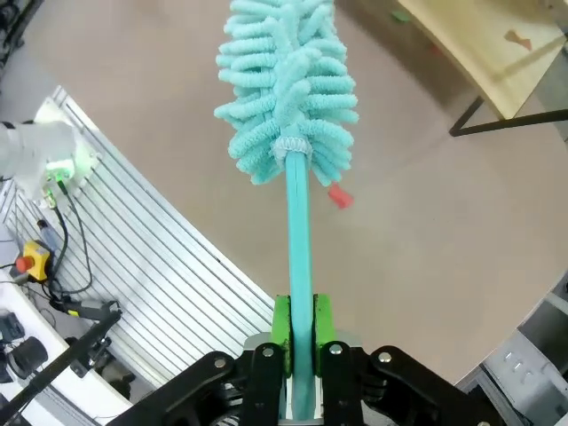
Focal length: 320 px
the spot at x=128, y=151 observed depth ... 19.0 in
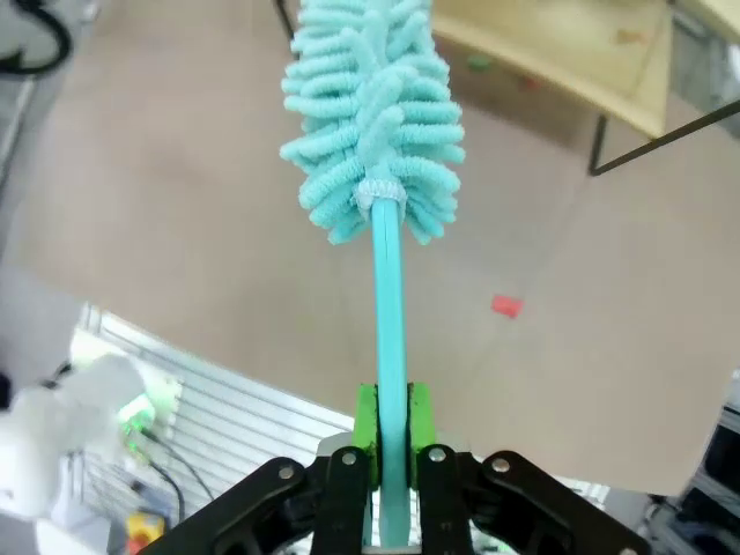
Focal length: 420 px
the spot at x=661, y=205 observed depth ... 18.6 in
